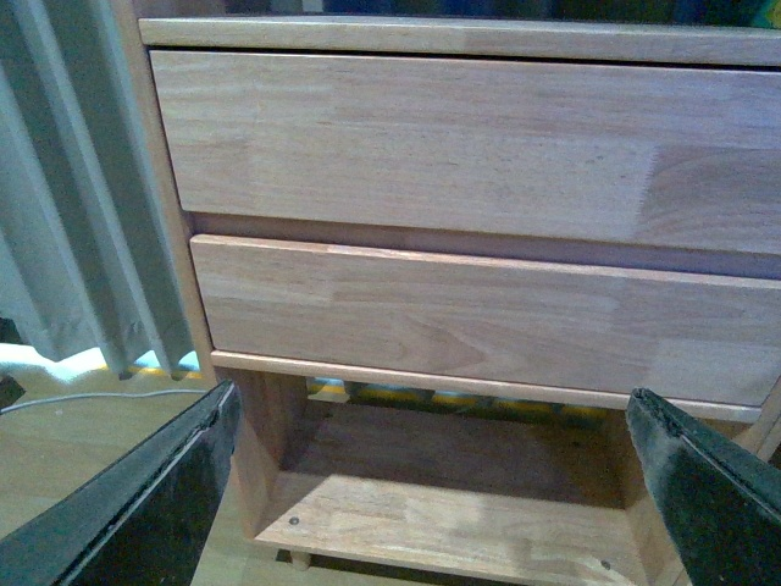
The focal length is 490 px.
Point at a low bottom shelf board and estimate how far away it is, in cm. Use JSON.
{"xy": [510, 501], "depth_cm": 74.5}
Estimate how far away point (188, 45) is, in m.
0.361
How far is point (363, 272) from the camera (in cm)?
43.0
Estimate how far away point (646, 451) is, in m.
0.095
